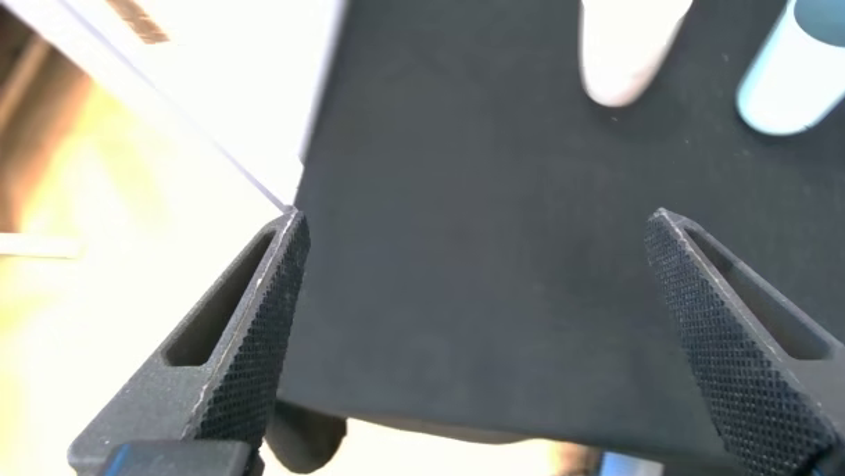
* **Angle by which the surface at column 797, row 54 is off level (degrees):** 86
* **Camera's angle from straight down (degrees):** 28
